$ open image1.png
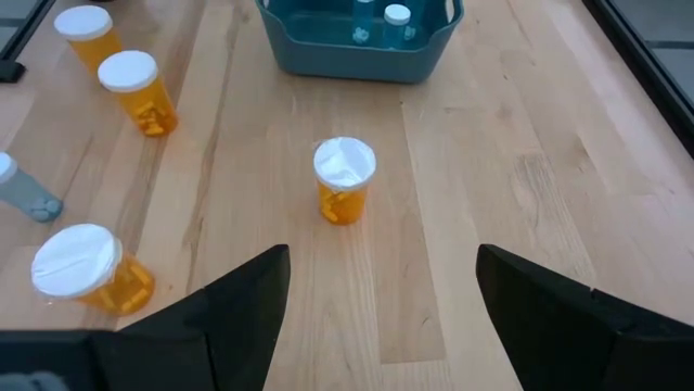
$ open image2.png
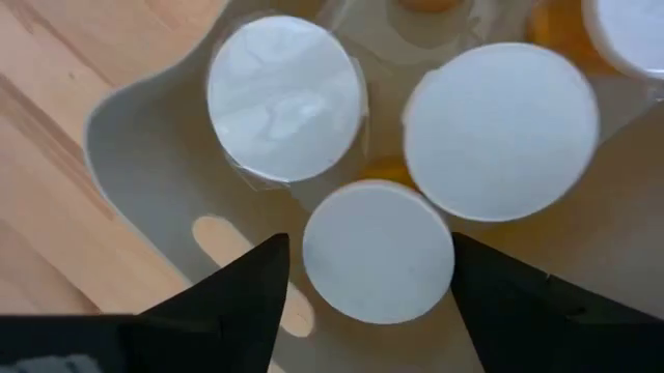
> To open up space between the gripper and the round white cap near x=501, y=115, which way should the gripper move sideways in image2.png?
left
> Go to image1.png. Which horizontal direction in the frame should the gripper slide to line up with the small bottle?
left
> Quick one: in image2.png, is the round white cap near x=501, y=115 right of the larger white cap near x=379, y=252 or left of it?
right
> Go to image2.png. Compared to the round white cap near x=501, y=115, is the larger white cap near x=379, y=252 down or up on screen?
down
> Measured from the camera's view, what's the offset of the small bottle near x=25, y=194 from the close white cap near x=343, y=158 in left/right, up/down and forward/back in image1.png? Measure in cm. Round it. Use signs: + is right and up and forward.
[-24, -3, 1]
